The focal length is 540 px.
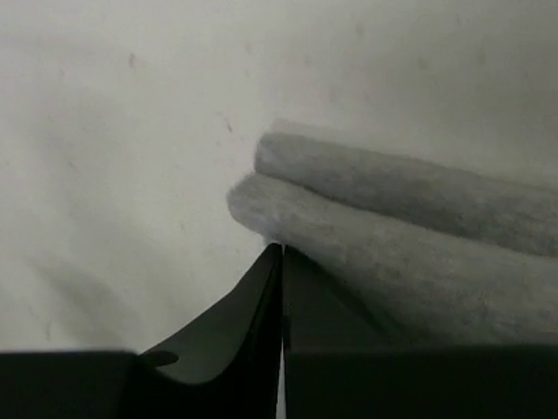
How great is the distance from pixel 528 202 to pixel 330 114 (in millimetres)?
57

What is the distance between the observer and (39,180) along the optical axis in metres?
0.285

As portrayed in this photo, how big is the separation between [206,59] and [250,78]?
0.80 inches

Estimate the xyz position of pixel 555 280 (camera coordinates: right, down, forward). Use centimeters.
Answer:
(5.4, 1.4, 10.3)

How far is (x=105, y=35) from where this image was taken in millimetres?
207

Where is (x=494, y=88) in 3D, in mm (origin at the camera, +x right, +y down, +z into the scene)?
(46, -26, 113)

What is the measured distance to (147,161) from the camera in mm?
211

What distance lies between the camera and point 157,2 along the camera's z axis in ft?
0.592

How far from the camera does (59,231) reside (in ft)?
0.933

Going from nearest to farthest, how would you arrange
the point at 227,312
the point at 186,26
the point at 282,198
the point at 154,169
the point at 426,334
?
1. the point at 227,312
2. the point at 426,334
3. the point at 282,198
4. the point at 186,26
5. the point at 154,169

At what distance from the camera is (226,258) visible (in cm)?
19.4

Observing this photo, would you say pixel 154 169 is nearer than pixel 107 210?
Yes

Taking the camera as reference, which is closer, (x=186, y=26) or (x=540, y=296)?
(x=540, y=296)

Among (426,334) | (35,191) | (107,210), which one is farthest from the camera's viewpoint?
(35,191)

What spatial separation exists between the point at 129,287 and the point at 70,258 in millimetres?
54

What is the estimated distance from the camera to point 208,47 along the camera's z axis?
170mm

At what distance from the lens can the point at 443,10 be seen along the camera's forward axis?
11.5 cm

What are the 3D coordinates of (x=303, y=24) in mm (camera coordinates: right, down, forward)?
(6, -50, 142)

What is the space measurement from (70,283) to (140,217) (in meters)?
0.093

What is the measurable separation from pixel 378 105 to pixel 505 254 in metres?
0.047

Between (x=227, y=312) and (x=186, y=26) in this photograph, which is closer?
(x=227, y=312)

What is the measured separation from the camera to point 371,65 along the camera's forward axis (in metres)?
0.131

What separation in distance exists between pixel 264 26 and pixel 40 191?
0.187 m
